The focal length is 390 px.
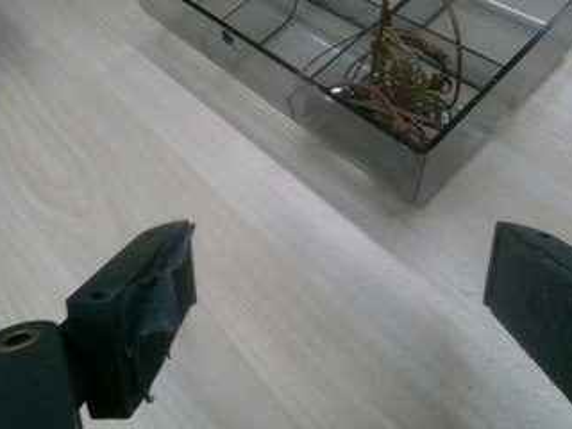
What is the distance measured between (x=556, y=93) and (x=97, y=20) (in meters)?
0.254

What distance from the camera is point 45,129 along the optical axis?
0.207 meters

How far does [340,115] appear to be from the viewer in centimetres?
12.7

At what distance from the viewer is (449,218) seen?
0.144 metres

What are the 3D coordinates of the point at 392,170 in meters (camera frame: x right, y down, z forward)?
(0.036, -0.015, 0.128)

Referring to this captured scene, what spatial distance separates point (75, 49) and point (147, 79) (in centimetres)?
6.1

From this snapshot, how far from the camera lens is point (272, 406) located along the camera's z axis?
0.128 m

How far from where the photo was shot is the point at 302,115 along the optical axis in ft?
0.502

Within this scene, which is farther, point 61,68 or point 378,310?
point 61,68

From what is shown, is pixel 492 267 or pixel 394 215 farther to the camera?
pixel 394 215

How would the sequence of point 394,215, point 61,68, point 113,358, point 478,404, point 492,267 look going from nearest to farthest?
point 113,358, point 492,267, point 478,404, point 394,215, point 61,68

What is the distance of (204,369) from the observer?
0.137 m

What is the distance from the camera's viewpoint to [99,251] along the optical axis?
167 mm

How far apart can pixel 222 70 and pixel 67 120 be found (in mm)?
85

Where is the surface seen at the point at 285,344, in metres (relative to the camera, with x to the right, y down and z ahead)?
(0.000, 0.045, 0.136)

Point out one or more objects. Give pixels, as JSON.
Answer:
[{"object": "cord", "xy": [399, 72]}]

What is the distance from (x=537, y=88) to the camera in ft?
0.530

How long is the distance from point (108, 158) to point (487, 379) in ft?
0.598
